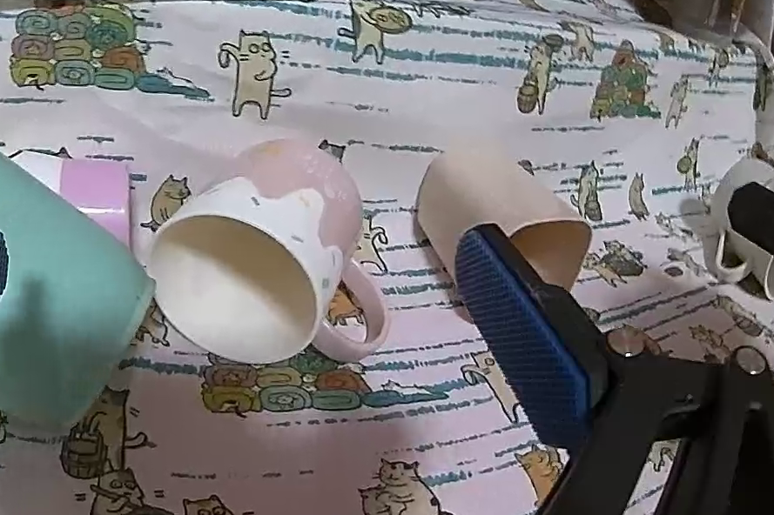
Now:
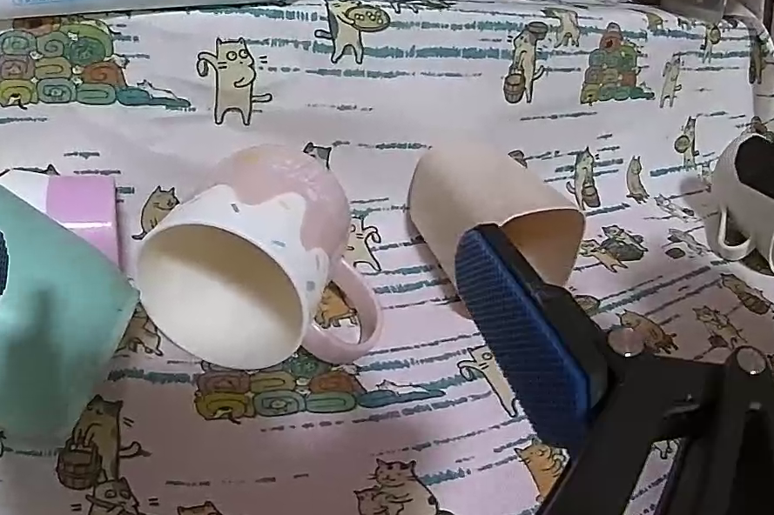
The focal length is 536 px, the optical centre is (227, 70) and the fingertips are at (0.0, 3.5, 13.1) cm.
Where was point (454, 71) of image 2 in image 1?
[470, 78]
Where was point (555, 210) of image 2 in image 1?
[562, 221]
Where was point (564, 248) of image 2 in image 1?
[569, 259]
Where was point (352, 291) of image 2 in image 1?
[360, 291]
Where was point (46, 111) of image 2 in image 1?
[63, 93]
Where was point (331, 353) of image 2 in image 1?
[339, 351]
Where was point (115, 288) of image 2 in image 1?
[130, 277]
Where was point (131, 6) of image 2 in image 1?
out of view
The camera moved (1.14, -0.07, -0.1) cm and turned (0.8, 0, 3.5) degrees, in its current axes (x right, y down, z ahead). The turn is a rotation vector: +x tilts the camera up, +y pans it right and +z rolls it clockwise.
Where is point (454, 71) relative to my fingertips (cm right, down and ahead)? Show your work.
Match in image 1: (470, 78)
Lens distortion: too large to triangulate
Depth by eye ≈ 31.6 cm
Right of the camera ≈ 14.3 cm
Down from the camera ≈ 0.1 cm
Offset = (right, down, depth) - fingertips = (14.3, 0.1, 31.6) - (0.0, 3.5, 13.1) = (14.3, -3.4, 18.5) cm
Between the fingers? no
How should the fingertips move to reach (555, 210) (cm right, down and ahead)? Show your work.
Match in image 1: (562, 221)
Lens distortion: too large to triangulate
Depth by eye ≈ 23.0 cm
Right of the camera ≈ 16.7 cm
Down from the camera ≈ 7.1 cm
Offset = (right, down, depth) - fingertips = (16.7, 7.1, 23.0) - (0.0, 3.5, 13.1) = (16.7, 3.6, 9.9) cm
Between the fingers? no
